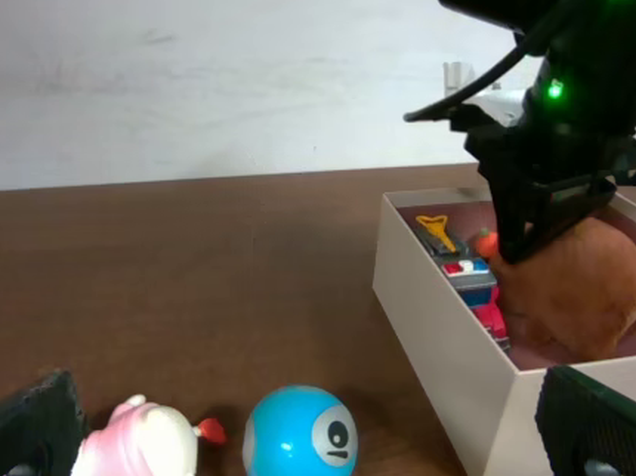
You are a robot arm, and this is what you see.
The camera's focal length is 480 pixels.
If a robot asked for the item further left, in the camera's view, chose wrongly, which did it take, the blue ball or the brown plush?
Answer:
the brown plush
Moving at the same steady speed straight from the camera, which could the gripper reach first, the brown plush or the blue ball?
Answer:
the blue ball
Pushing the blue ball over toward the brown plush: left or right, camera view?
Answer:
right
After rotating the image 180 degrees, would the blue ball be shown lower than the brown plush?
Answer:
no
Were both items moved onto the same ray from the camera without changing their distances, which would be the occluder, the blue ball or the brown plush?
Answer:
the blue ball
